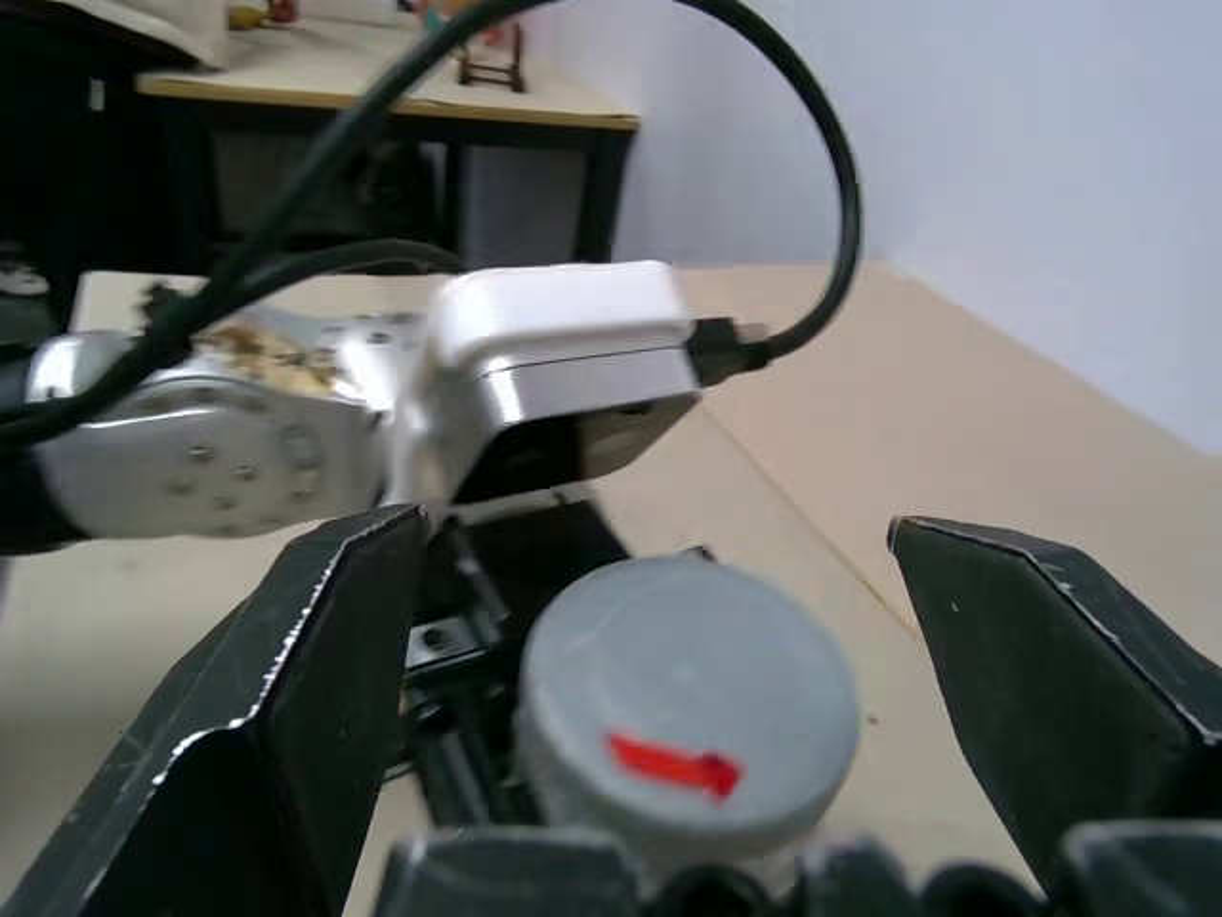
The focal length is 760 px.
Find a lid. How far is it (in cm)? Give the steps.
Position in the image: (688, 707)
Edges: (534, 624), (825, 811)
Apparent size = √((825 − 534)² + (811 − 624)²) = 346 px
Actual size ≈ 4.7 cm
Depth = focal length × actual size ÷ apparent size = 760 × 4.7 ÷ 346 = 10.3 cm
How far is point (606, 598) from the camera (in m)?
0.12
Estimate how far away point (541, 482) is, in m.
0.15
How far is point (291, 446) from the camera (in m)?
0.20
